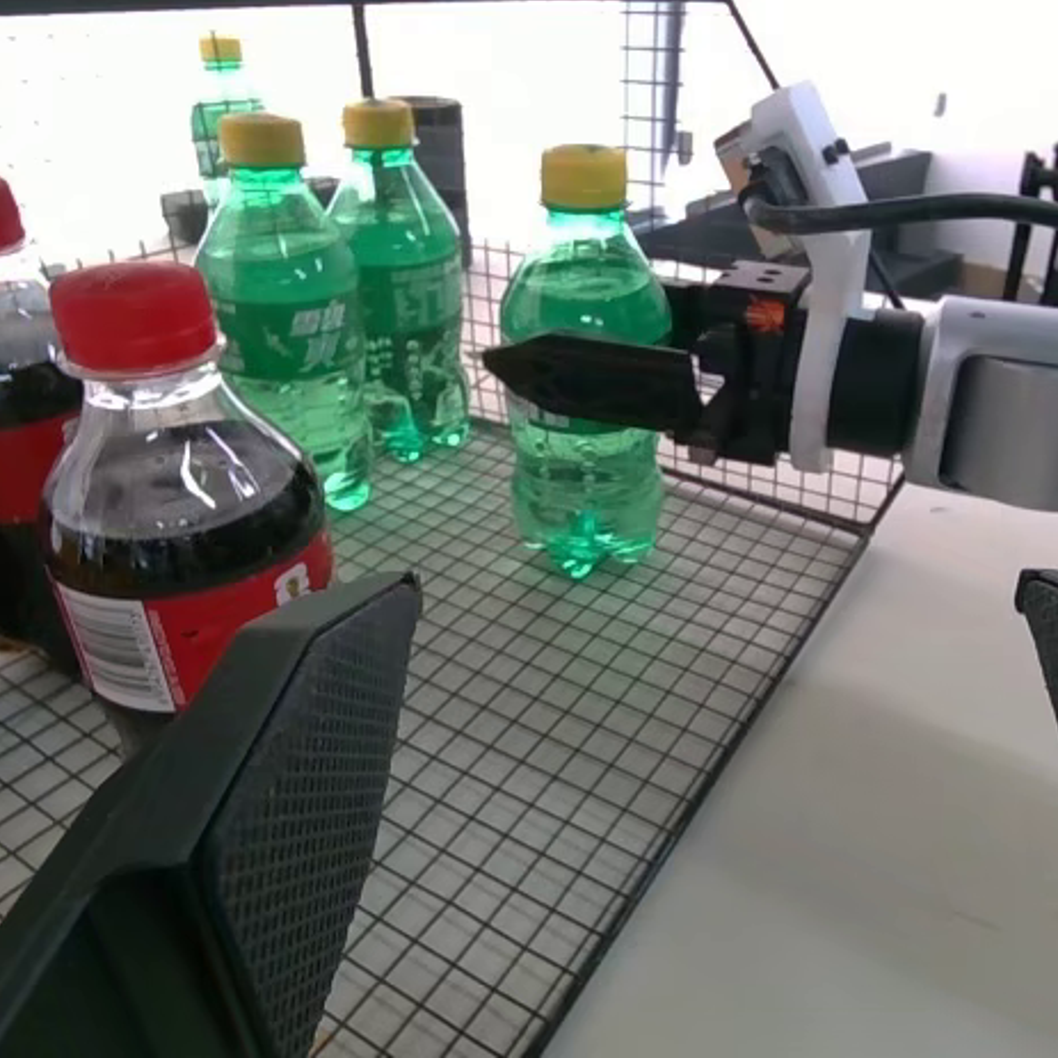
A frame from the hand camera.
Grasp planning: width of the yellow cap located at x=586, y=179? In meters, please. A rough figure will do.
0.03 m

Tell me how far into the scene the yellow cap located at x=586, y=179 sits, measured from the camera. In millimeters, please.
283 mm

